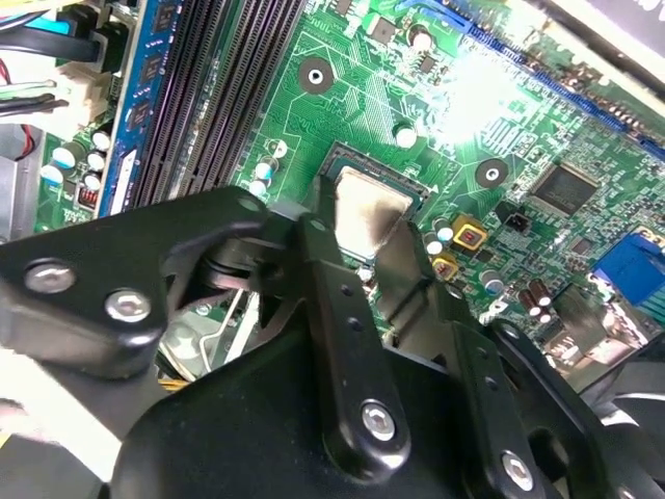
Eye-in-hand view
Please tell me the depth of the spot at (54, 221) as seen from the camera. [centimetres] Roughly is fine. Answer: Close to 17 centimetres.
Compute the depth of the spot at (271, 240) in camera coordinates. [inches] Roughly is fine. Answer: 4 inches.
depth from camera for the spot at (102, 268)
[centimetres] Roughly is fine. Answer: Looks like 7 centimetres.
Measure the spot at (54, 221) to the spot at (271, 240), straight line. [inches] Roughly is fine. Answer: They're about 5 inches apart.
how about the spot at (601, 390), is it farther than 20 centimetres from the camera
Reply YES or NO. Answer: NO
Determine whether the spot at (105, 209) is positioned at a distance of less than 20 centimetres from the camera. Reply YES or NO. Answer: YES
